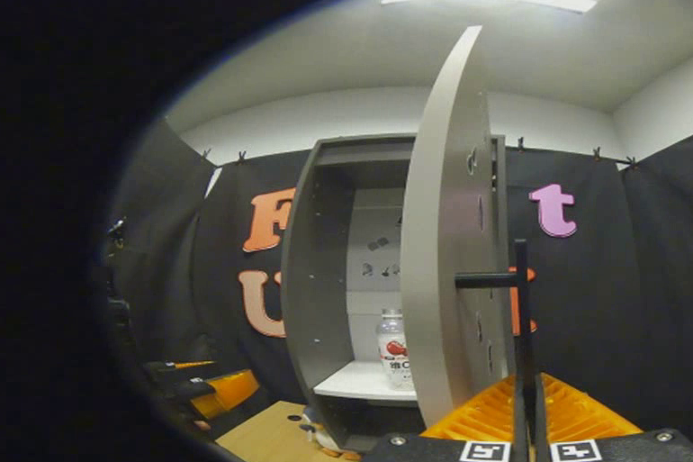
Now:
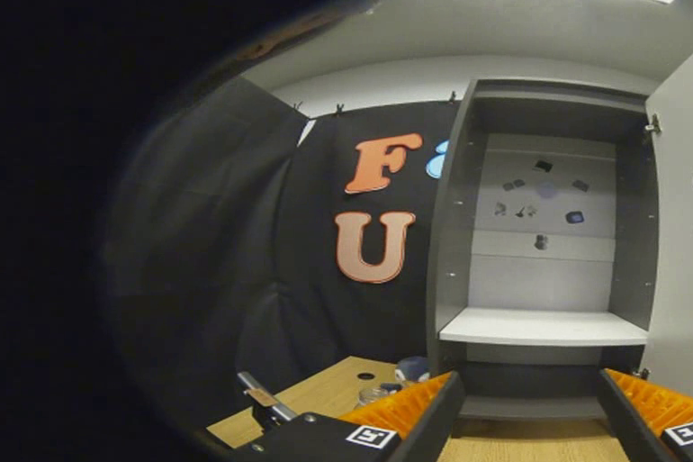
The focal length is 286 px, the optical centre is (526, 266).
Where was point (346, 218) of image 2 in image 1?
[248, 276]
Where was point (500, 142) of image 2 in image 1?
[365, 199]
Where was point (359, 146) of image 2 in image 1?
[254, 200]
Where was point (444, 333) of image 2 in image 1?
[316, 388]
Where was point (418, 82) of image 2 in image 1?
[312, 127]
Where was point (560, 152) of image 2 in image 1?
hidden
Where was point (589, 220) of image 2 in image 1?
hidden
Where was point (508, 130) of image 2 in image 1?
[371, 186]
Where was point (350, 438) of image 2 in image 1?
on the gripper
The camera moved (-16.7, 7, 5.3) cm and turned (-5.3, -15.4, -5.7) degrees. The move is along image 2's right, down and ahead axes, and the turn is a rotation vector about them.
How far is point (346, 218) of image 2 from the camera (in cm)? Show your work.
In image 1: (248, 276)
Lens distortion: too large to triangulate
Depth by eye ≈ 89.2 cm
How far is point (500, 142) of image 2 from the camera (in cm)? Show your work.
In image 1: (365, 199)
Lens distortion: too large to triangulate
Depth by eye ≈ 77.2 cm
